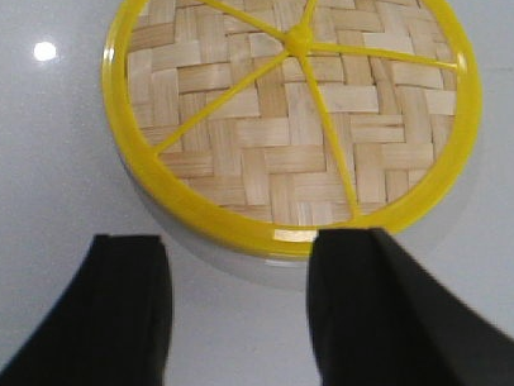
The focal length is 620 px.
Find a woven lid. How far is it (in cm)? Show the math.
Pixel: (291, 82)
Endpoints: (115, 134), (463, 36)
Apparent size = √((463 − 115)² + (134 − 36)²) = 362 px
Real size ≈ 21.9 cm
Depth = focal length × real size / apparent size = 620 × 21.9 / 362 = 37.5 cm
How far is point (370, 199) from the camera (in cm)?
33.2
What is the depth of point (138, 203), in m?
0.346
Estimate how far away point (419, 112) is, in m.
0.352
